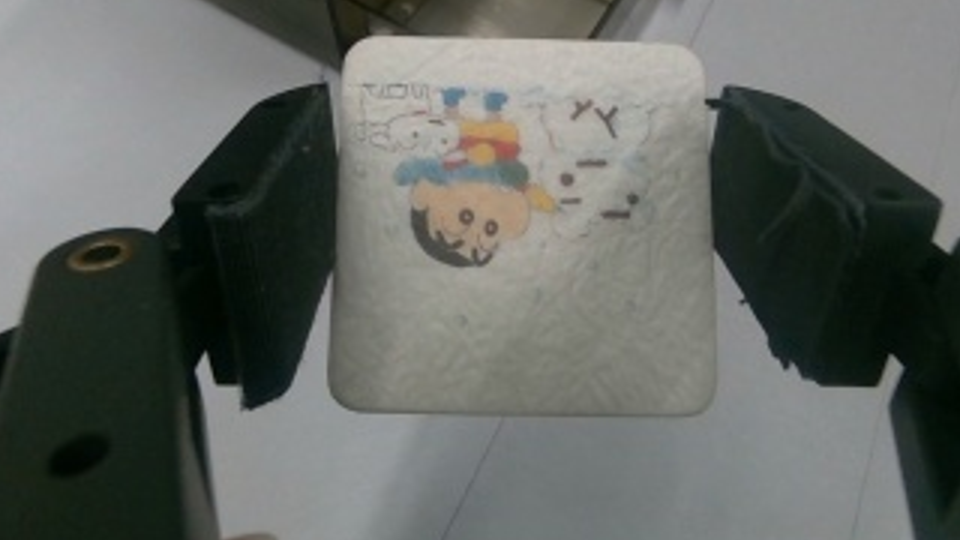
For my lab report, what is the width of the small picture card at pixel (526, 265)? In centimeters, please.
~5.2 cm.

